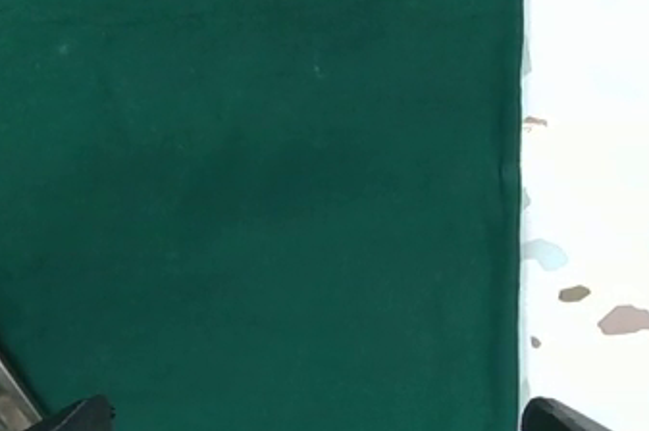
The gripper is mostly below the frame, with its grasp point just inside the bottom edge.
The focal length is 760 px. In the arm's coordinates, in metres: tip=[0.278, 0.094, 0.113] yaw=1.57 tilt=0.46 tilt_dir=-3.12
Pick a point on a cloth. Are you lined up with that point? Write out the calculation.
Cloth: pixel (272, 141)
Going straight down, the gripper lands at: (324, 247)
Offset right in the image ~ -0.015 m
Offset up in the image ~ 0.034 m
Image right, in the arm's axes = (cos(yaw), sin(yaw)) = (cos(1.57), sin(1.57)) = (0.001, 1.000)
Image up, in the arm's axes = (-sin(yaw), cos(yaw)) = (-1.000, 0.001)
Move = offset right * image right + offset up * image up = -0.015 * (0.001, 1.000) + 0.034 * (-1.000, 0.001) = (-0.034, -0.015) m
Goal = tip + move = (0.278, 0.094) + (-0.034, -0.015) = (0.244, 0.079) m
Length of the move = sqrt((-0.034)**2 + (-0.015)**2) = 0.037 m
Lined up (within 0.02 m)? 0.037 >= 0.02, so no
